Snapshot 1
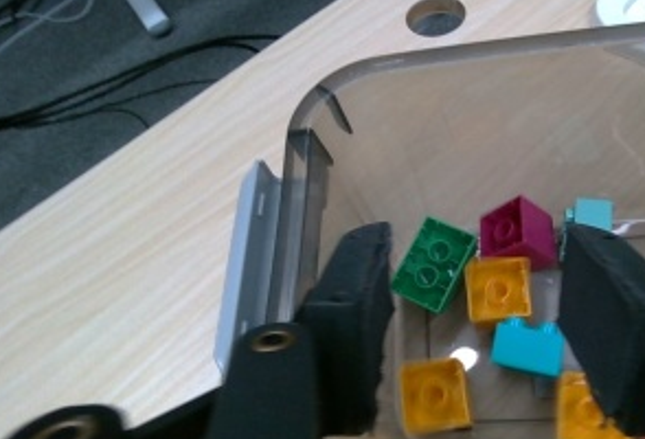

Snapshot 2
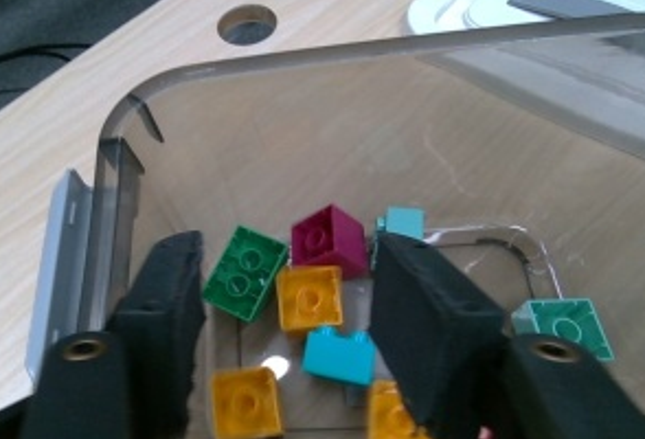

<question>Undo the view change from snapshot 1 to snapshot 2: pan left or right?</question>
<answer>left</answer>
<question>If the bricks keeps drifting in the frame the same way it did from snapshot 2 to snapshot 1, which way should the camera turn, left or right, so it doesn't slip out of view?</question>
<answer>right</answer>
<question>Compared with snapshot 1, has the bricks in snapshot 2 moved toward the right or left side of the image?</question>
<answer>left</answer>
